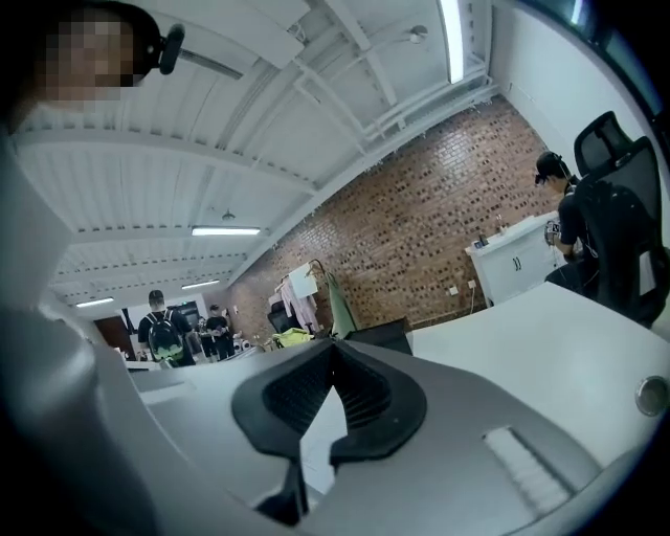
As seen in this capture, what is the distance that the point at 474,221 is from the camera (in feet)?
4.898

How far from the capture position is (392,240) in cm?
207.4

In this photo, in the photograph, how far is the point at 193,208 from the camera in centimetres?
187.1

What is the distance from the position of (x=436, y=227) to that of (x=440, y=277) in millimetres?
633

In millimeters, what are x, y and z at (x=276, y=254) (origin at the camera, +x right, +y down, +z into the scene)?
(-1329, -167, 3424)

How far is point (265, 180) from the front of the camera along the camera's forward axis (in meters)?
2.125

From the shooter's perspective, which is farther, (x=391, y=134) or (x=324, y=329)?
(x=324, y=329)

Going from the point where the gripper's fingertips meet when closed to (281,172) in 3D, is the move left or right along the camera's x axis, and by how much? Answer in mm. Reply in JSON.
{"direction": "left", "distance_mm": 794}

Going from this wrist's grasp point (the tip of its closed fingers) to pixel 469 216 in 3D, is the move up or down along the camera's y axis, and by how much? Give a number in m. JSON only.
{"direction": "up", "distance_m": 0.604}

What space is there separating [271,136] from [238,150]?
1.402ft

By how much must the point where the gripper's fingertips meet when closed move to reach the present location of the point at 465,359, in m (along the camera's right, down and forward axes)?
(0.305, 0.172, 0.164)

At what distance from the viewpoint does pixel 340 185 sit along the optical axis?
93.63 inches

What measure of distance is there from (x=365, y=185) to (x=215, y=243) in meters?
3.377

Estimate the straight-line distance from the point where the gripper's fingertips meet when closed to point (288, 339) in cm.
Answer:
234.8

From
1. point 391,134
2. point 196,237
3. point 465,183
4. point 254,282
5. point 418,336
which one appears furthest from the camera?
point 254,282

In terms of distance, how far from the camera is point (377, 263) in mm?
2222

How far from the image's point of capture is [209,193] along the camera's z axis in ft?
5.922

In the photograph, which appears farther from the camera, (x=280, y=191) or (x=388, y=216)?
(x=280, y=191)

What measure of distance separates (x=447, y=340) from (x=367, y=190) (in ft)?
7.270

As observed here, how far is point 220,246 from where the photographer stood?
328.4 centimetres

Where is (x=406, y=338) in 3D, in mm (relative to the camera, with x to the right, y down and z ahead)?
(204, 221, 410)

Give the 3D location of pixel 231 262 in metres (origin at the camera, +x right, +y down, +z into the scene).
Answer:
(-2.994, -0.002, 4.074)

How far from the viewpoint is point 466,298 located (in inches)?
63.38

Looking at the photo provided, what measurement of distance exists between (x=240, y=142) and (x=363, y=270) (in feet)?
7.614

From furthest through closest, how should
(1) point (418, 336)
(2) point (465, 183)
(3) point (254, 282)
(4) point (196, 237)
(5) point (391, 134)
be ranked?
(3) point (254, 282)
(4) point (196, 237)
(5) point (391, 134)
(2) point (465, 183)
(1) point (418, 336)

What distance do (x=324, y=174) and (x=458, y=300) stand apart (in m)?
2.798

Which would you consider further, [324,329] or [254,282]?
[254,282]
